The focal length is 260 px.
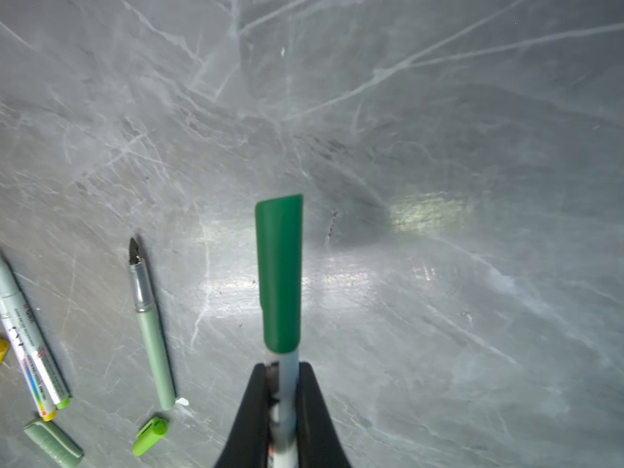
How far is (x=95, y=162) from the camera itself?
0.443 feet

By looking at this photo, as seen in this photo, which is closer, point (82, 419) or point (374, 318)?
point (374, 318)

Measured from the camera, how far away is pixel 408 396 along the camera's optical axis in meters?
0.162

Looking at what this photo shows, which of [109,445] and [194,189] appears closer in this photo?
[194,189]

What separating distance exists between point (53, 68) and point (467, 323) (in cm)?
24.7

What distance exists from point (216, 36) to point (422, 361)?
18.5cm

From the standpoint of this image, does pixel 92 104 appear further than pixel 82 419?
No

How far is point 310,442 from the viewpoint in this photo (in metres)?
0.062

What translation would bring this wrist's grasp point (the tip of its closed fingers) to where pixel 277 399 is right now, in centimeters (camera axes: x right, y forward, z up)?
(0.1, -1.8, 0.3)

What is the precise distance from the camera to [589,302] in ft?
0.435

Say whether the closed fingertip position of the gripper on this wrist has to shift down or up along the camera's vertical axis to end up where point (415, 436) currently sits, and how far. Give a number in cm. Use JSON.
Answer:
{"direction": "down", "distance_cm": 6.7}

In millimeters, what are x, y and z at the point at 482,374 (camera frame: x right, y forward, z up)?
(89, 151, -70)

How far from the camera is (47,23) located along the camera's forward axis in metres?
0.114

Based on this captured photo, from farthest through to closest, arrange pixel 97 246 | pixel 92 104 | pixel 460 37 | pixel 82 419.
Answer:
pixel 82 419 > pixel 97 246 > pixel 92 104 > pixel 460 37

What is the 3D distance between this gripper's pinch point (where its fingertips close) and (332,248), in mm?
63

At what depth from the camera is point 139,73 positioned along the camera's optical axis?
0.387 feet

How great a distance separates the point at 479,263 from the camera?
132 mm

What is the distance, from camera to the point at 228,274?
148mm

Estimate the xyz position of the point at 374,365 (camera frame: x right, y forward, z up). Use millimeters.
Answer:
(35, 157, -70)

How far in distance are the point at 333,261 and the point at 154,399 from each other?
7.03 inches

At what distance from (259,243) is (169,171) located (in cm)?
9.8

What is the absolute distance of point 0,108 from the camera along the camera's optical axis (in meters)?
0.131

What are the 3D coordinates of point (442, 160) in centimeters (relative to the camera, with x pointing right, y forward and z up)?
(5.5, 11.9, 3.0)

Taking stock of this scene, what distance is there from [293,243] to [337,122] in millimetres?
73

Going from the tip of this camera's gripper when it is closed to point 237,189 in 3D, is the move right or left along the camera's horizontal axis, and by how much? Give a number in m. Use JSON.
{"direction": "left", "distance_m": 0.028}

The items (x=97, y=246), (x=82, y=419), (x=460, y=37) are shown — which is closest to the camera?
(x=460, y=37)

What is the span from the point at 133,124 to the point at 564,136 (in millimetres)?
192
